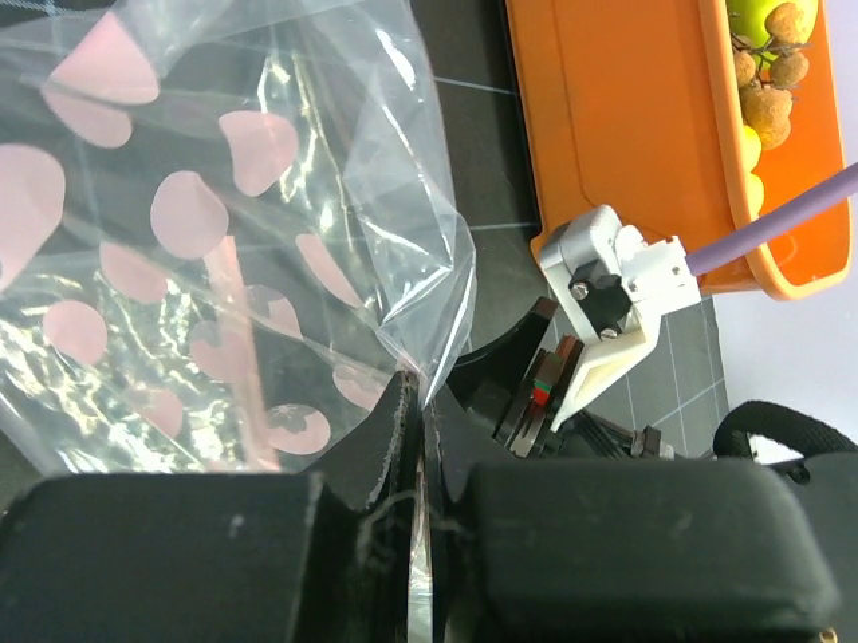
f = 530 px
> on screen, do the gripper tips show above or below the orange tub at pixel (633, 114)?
below
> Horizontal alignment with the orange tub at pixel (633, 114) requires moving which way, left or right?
right
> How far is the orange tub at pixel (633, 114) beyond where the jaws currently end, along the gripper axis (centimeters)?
23.1 centimeters
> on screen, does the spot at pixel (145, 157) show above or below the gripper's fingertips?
above
